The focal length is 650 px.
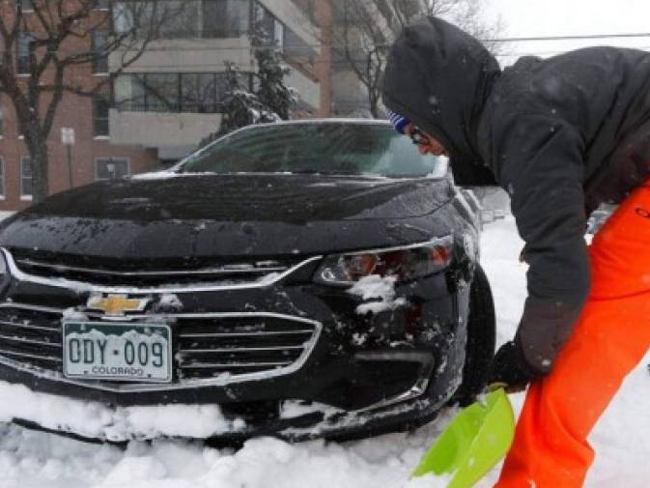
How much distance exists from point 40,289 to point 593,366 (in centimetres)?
157

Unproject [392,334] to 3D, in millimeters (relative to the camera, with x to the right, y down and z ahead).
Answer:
(198, 265, 1868)

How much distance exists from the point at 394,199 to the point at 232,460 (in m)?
0.99

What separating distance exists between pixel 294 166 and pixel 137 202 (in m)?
0.98

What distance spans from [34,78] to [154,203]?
1557 cm

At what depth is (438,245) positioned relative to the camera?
1.99 meters

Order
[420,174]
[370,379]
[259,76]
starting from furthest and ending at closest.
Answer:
[259,76] → [420,174] → [370,379]

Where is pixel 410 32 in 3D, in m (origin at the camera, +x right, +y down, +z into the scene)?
(0.20, -0.50, 1.54)

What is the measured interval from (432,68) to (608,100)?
0.41 m

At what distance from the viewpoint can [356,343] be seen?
184 cm

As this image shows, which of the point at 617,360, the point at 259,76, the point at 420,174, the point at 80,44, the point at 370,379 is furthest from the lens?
the point at 80,44

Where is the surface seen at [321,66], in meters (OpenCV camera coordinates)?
(-0.16, -8.59, 31.72)

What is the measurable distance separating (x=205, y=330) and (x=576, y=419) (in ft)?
3.31

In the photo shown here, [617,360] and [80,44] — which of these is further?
[80,44]

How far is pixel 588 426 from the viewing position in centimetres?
151

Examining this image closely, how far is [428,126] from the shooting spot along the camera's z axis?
160 centimetres

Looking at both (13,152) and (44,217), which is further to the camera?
(13,152)

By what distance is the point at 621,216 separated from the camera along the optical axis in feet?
5.06

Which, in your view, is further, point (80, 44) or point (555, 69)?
point (80, 44)

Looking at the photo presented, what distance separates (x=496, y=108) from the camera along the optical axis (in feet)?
4.84

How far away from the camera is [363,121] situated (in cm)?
362

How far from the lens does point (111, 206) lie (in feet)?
7.43

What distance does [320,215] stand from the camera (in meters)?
2.00
